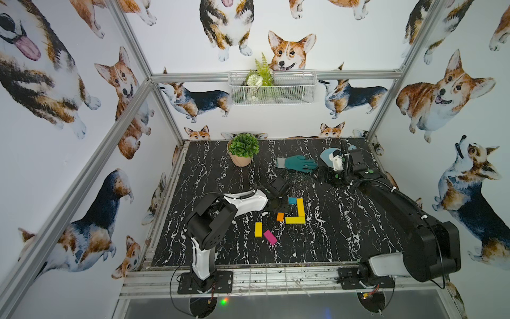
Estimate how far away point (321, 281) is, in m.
0.759
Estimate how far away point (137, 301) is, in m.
0.743
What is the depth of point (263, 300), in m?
0.742
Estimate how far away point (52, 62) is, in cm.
51.4
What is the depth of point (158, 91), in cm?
98.3
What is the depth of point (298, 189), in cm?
101.8
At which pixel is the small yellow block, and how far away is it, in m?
(258, 225), 0.886 m
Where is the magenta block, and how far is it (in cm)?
(269, 236), 86.0 cm
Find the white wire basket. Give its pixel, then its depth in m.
(289, 87), 0.860 m
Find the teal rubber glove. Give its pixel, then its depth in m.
(300, 162), 1.114 m
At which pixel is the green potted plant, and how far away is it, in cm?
(241, 147), 97.7 cm
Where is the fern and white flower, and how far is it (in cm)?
(259, 81), 83.1 cm
